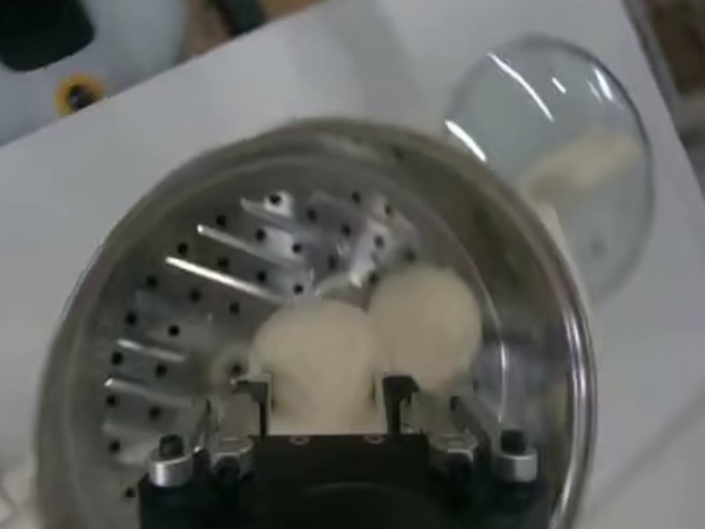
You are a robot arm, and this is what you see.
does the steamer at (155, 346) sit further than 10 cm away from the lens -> yep
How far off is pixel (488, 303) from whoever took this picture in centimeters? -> 36.5 cm
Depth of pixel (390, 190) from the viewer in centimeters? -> 34.6 cm
